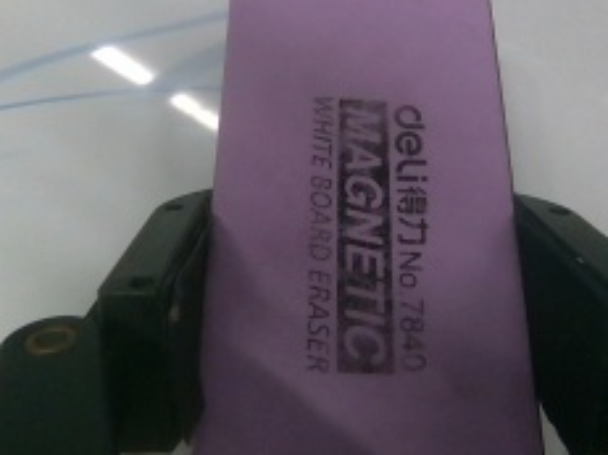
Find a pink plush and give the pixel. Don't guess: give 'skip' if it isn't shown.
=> skip
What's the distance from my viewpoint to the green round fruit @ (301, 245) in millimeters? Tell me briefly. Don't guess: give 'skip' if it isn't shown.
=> skip
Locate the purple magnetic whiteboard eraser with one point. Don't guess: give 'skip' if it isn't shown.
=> (364, 235)
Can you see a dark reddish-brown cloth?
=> No.
